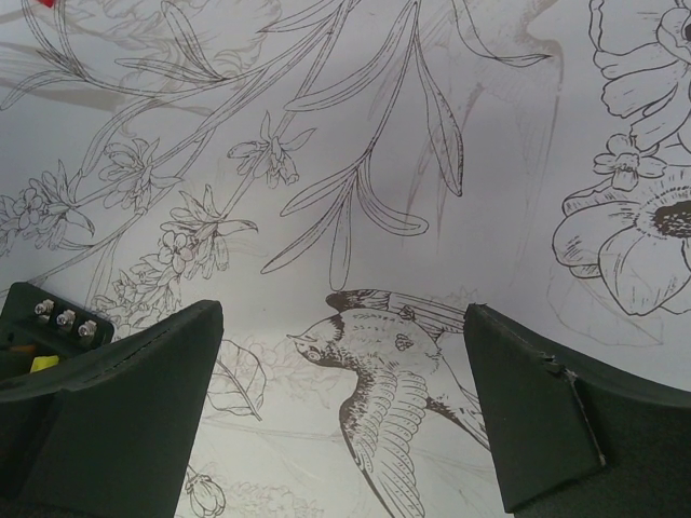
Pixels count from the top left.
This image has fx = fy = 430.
distance from camera to the spot at (x=283, y=255) (cm) = 21
the spot at (x=204, y=150) observed depth (cm) = 22
the spot at (x=454, y=78) camera distance (cm) = 19
lens-to-spot at (x=404, y=258) distance (cm) = 19
d(the spot at (x=356, y=41), the spot at (x=19, y=285)) (cm) = 22
further back: the spot at (x=443, y=467) or the spot at (x=19, y=285) = spot at (x=19, y=285)
the spot at (x=356, y=41) depth estimate (cm) = 20
the spot at (x=283, y=255) / the spot at (x=443, y=467) distance (cm) = 12
